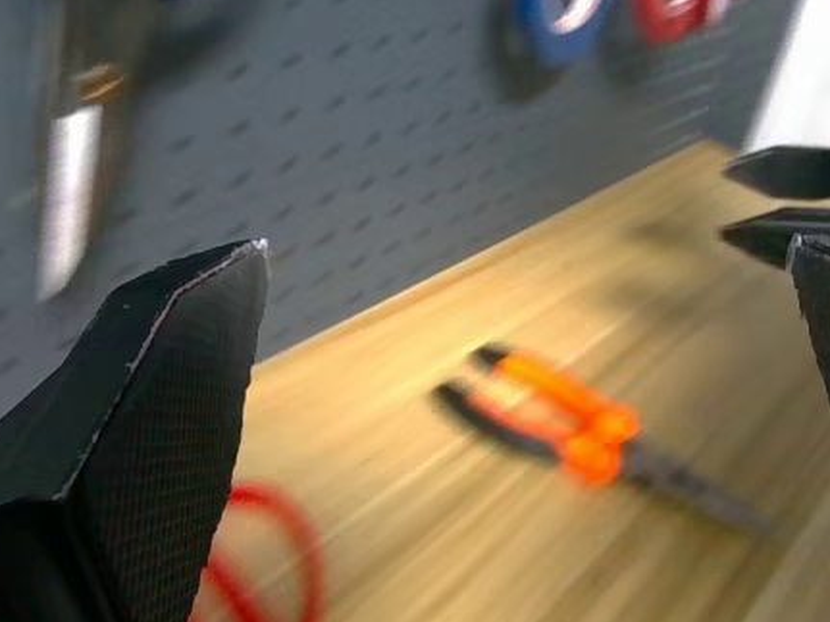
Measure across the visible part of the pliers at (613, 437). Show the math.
True size: about 4.2 cm
Edges: (591, 482), (629, 406)
Apparent size = sqrt((629 - 591)^2 + (482 - 406)^2) = 85 px
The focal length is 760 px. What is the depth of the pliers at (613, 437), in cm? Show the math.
Distance = focal length * true size / apparent size = 760 * 4.2 / 85 = 37.6 cm
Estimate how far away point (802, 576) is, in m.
0.328
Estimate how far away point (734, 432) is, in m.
0.391
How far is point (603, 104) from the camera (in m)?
0.520
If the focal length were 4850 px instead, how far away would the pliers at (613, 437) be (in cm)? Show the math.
Distance = focal length * true size / apparent size = 4850 * 4.2 / 85 = 239.6 cm
